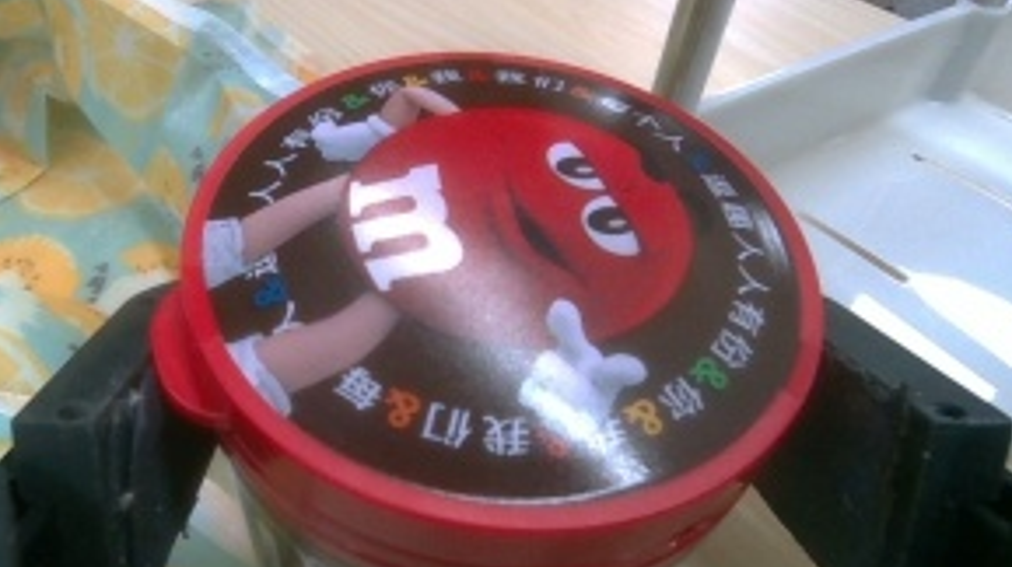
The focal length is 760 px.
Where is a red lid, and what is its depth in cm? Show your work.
Position in the image: (491, 313)
Opposite edges: (192, 222), (790, 421)
Size in the image = √((790 − 192)² + (421 − 222)²) = 630 px
True size ≈ 6.0 cm
Distance = focal length × true size ÷ size in the image = 760 × 6.0 ÷ 630 = 7.2 cm
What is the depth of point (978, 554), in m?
0.07
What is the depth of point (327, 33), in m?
0.38
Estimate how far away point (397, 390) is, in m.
0.07
